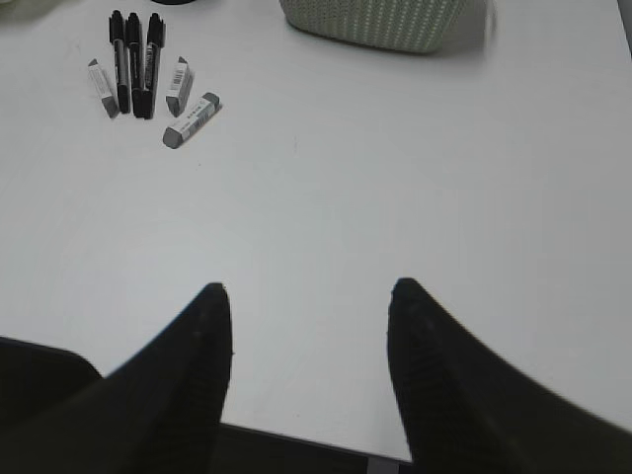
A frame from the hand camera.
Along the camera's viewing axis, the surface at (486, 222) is 15.1 inches out.
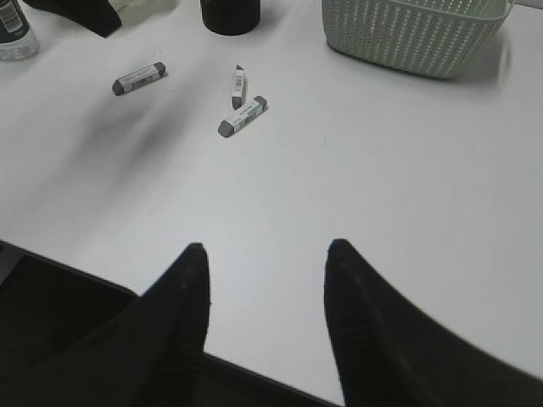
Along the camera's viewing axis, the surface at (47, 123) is 17.2 inches out.
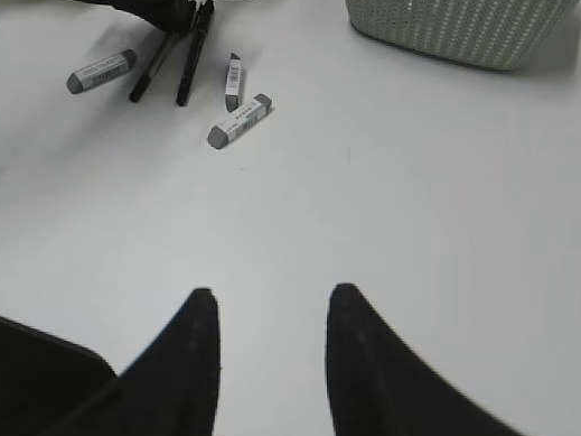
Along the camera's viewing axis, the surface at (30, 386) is 12.8 inches out.
